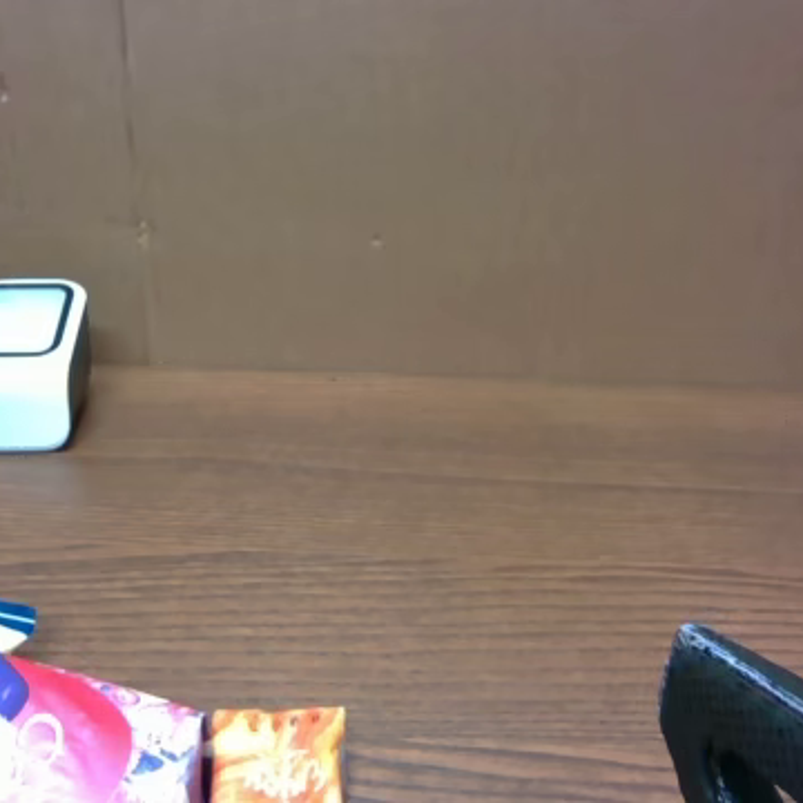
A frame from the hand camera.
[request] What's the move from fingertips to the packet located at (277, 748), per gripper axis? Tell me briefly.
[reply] 0.012 metres left, 0.153 metres down and 0.114 metres forward from the fingertips.
